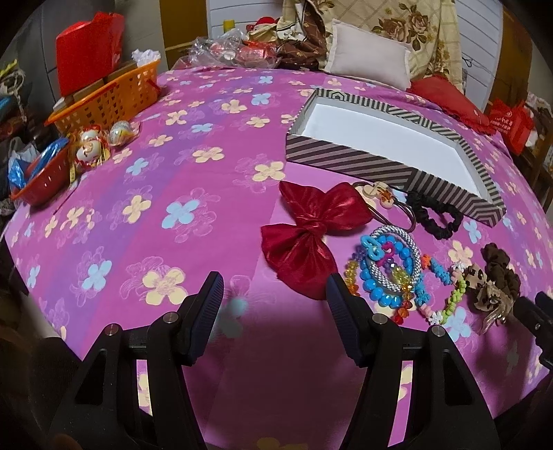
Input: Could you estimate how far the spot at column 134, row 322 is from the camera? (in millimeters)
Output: The camera is 130 mm from the spot at column 134, row 322.
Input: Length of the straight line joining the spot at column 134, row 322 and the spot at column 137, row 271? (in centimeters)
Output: About 4.6 cm.
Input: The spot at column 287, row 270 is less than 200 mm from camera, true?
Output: yes
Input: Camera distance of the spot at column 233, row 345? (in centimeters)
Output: Its depth is about 12.7 cm.
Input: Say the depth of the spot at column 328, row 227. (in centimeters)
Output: I'd estimate 17.1 cm.
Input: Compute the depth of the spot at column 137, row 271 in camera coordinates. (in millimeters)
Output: Around 157 mm.
